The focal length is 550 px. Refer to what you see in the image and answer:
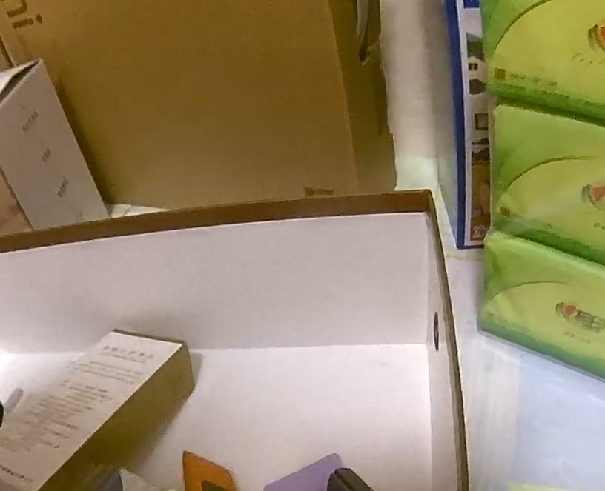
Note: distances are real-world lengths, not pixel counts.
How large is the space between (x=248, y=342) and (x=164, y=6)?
245 millimetres

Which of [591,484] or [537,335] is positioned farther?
[537,335]

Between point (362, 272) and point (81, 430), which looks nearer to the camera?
point (81, 430)

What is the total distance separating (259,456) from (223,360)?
3.15 inches

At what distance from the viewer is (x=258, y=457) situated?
11.77 inches

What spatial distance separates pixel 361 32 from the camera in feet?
1.21

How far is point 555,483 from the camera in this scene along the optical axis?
0.848 feet

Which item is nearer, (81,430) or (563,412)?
(81,430)

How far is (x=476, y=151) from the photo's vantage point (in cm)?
35.9

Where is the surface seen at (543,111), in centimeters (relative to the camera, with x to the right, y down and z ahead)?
(11.2, -6.5, 23.5)

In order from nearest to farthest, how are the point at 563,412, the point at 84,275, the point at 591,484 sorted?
the point at 591,484, the point at 563,412, the point at 84,275

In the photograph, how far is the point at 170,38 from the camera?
380 mm

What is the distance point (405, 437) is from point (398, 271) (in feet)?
0.30

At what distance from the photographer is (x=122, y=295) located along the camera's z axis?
1.108 feet

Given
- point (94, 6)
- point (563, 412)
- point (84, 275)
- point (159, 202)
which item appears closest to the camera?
point (563, 412)

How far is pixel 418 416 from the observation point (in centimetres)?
30.5

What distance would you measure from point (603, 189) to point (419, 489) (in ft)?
0.59

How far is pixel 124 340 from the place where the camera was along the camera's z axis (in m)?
0.33

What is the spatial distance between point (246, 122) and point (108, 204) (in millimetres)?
202

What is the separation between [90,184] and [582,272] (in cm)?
40.7

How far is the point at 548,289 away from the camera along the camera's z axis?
0.959ft

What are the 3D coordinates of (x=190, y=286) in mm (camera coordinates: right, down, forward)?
(-67, 24, 329)

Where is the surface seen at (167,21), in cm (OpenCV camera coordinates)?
(-9.1, -16.6, 37.2)
